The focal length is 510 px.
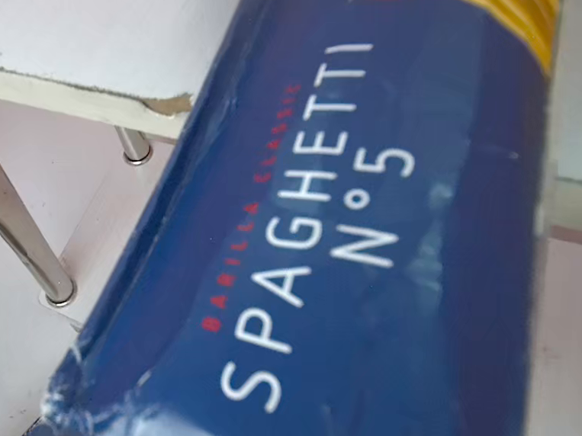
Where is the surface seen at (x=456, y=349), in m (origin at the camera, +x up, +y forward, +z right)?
(-0.017, 0.084, 0.021)

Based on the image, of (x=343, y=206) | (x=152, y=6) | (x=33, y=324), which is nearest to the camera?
(x=343, y=206)

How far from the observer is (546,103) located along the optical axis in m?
0.122

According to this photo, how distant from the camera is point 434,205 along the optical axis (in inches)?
3.83

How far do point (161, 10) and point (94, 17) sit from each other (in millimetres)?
26

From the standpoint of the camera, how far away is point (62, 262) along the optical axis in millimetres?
444

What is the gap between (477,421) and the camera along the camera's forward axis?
3.13 inches

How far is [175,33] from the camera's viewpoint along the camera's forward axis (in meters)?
0.178

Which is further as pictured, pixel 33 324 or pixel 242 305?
pixel 33 324

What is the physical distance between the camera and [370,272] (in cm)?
9.0

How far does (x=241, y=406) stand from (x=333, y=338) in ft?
0.055

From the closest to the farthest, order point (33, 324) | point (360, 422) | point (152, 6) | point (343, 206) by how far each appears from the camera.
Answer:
point (360, 422) < point (343, 206) < point (152, 6) < point (33, 324)

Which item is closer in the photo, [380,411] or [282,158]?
[380,411]

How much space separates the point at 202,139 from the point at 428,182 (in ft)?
0.142

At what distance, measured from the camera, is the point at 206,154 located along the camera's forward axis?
0.110 metres

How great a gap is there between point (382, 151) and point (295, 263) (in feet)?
0.087

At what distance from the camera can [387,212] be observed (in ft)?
0.316

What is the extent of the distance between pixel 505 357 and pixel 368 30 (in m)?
0.067

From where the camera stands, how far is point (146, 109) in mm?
165

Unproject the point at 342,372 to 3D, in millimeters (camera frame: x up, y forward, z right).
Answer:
(-21, 81, 6)

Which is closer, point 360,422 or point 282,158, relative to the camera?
point 360,422

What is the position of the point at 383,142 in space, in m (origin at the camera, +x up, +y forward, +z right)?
(0.013, 0.105, 0.015)

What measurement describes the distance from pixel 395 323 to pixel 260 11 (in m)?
0.081
